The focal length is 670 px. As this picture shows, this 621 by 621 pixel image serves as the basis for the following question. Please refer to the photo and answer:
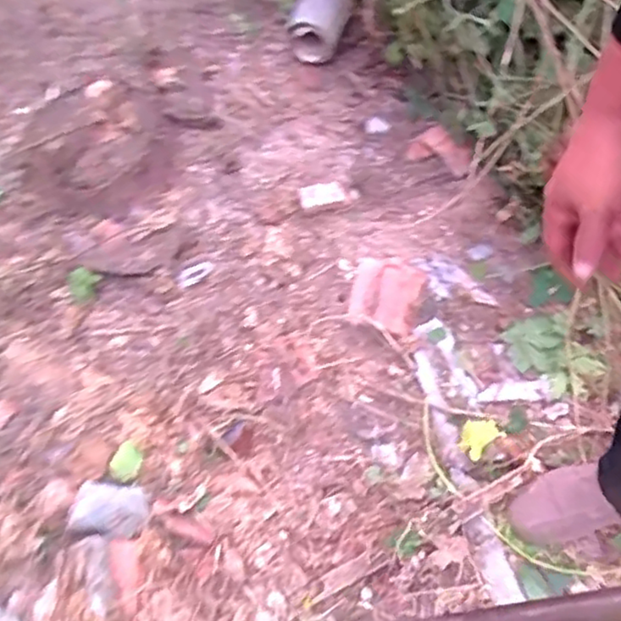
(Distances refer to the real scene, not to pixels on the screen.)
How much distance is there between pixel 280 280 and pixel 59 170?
43.8 cm

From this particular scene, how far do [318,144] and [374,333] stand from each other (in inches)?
17.01

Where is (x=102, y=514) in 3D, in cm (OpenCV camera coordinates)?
(-29.7, 29.3, 98.0)

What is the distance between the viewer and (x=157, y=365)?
3.750 ft

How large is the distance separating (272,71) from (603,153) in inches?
40.80

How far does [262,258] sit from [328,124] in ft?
1.09

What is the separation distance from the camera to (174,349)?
1.15 m

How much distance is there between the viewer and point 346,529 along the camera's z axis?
969mm

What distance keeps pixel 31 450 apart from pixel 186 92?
74.5 centimetres

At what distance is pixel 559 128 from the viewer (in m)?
1.00

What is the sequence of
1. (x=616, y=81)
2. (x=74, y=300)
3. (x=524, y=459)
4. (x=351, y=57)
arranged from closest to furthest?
1. (x=616, y=81)
2. (x=524, y=459)
3. (x=74, y=300)
4. (x=351, y=57)

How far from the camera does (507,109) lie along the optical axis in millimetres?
1054

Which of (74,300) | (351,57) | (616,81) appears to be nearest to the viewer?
(616,81)

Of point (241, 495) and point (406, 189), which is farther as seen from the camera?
point (406, 189)

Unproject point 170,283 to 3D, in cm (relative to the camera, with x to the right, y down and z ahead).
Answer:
(-24.4, -4.7, 118.9)

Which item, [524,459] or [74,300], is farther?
[74,300]

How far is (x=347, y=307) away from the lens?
1141 millimetres

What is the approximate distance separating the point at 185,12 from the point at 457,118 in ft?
2.17

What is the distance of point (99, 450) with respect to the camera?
1.05 meters

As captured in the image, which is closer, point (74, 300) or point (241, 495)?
point (241, 495)

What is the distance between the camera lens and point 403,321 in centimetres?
112.2

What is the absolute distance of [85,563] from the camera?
954 millimetres

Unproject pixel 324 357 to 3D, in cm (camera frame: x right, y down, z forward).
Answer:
(2.3, 7.8, 111.1)
